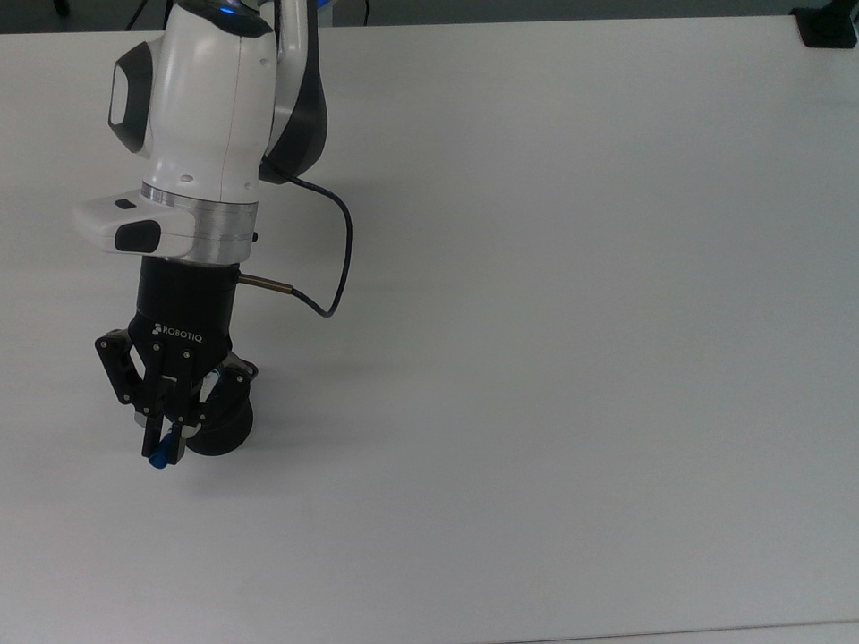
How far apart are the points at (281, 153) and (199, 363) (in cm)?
19.1
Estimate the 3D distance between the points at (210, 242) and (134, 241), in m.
0.054
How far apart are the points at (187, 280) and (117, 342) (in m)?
0.101
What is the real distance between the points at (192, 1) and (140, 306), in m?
0.224
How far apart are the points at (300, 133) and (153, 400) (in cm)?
25.2
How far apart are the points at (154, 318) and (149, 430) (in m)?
0.107
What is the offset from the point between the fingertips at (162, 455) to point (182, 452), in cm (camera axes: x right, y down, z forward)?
1.9, -0.5, -1.2
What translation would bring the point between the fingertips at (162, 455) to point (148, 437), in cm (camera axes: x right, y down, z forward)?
-0.9, -1.7, -1.4
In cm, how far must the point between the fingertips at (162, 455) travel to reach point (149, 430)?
3.0
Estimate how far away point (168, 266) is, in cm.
59.0
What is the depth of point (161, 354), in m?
0.629
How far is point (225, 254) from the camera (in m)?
0.589
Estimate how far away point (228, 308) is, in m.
0.622
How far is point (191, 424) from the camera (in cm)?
65.3
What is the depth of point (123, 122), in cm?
61.0
